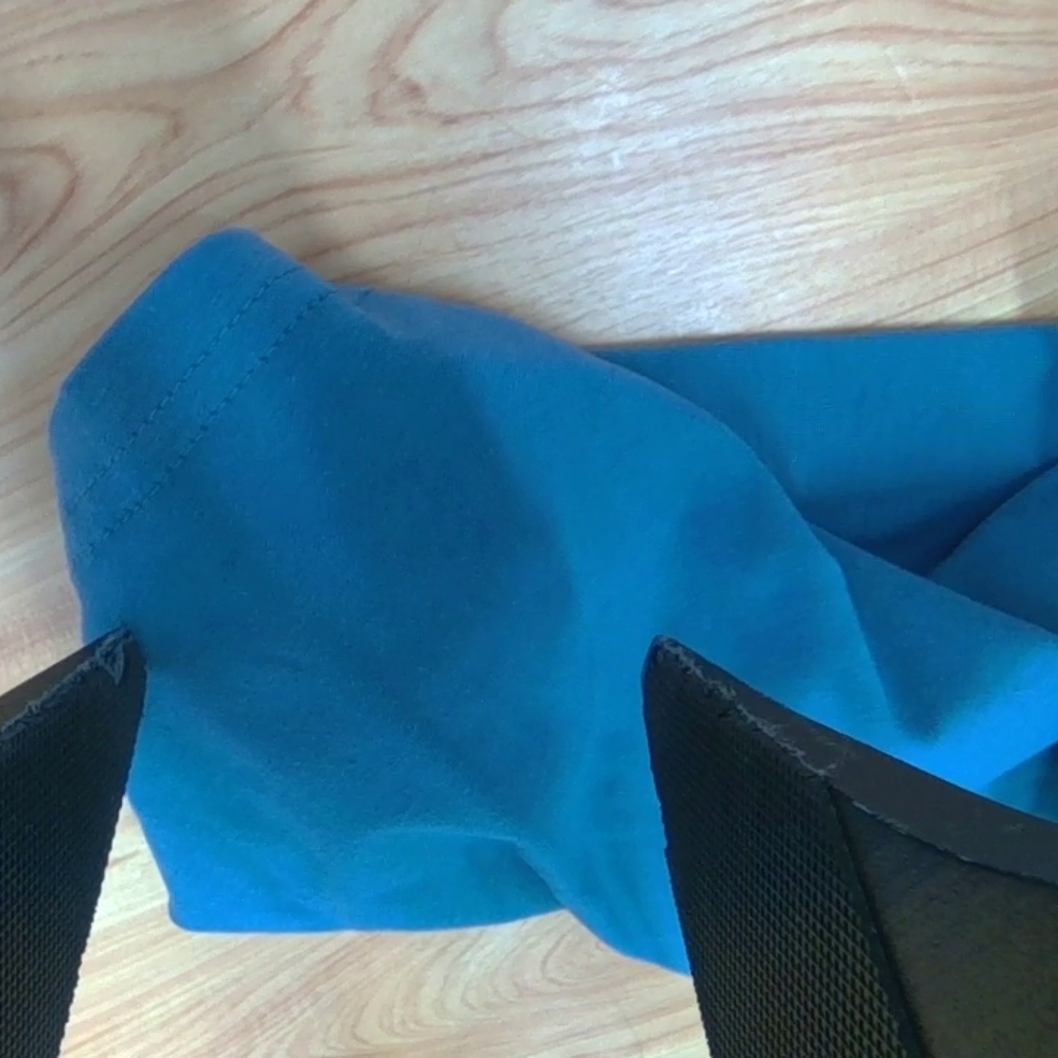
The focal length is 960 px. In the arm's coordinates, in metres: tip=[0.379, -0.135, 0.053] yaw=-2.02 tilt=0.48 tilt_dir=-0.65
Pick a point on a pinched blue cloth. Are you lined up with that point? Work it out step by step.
Pinched blue cloth: at (964, 526)
Where the gripper would land: (389, 660)
Gap right in the image ≈ 0.123 m
Gap up in the image ≈ 0.004 m
Image right, in the arm's axes = (cos(yaw), sin(yaw)) = (cos(-2.02), sin(-2.02)) = (-0.434, -0.901)
Image up, in the arm's axes = (-sin(yaw), cos(yaw)) = (0.901, -0.434)
Move = gap right · image right + gap up · image up = 0.123 · (-0.434, -0.901) + 0.004 · (0.901, -0.434) = (-0.050, -0.113) m
Target = tip + move = (0.379, -0.135) + (-0.050, -0.113) = (0.329, -0.248) m
Length of the move = √((-0.050)² + (-0.113)²) = 0.124 m
Lined up (within 0.02 m)? 0.124 ≥ 0.02, so no
